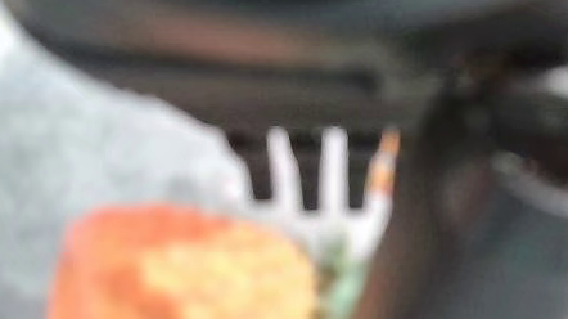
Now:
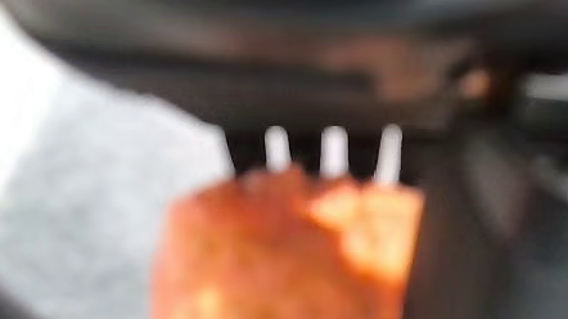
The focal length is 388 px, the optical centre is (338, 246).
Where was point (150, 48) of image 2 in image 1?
on the gripper
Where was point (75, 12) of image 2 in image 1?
on the gripper
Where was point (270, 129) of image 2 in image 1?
on the gripper
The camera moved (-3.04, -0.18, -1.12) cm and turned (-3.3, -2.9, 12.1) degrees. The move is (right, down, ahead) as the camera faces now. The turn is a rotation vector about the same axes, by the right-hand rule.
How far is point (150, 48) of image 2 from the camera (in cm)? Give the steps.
Match in image 1: it moves with the camera, so can't triangulate
Depth ≈ 4.8 cm
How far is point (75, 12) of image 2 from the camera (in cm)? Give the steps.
Match in image 1: it moves with the camera, so can't triangulate
Depth ≈ 4.4 cm
